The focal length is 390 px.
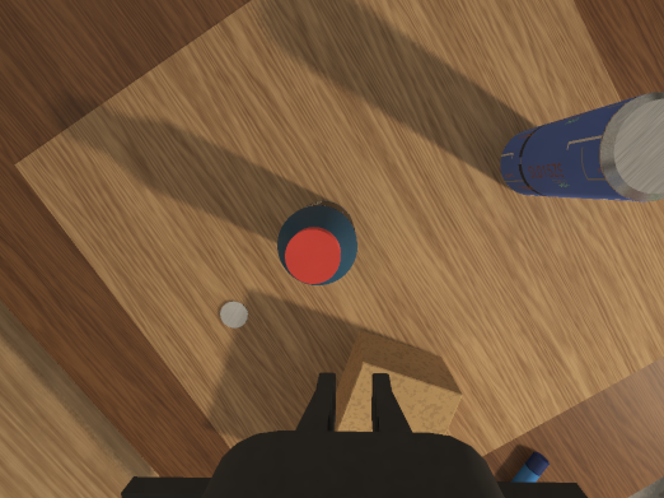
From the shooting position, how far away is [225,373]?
353 millimetres

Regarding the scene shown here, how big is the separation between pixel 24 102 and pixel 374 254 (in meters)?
0.307

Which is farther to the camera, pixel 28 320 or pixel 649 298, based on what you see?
pixel 28 320

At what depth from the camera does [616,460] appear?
1.166 feet

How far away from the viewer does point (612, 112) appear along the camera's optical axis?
187 mm

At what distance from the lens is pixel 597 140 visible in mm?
189

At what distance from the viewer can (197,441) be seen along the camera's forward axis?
1.198 ft

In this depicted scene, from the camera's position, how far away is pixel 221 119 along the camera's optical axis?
317 millimetres

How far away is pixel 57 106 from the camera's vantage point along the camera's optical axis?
32.0cm

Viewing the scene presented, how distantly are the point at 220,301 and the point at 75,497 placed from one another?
1.442 ft

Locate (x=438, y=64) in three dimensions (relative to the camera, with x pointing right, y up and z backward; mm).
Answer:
(85, 146, -304)

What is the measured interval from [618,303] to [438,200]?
0.188m

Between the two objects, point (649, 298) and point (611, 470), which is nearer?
point (649, 298)

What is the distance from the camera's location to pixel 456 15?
0.976 ft

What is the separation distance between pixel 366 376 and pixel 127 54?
0.309 metres

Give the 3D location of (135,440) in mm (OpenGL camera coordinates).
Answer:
(-182, -178, -367)
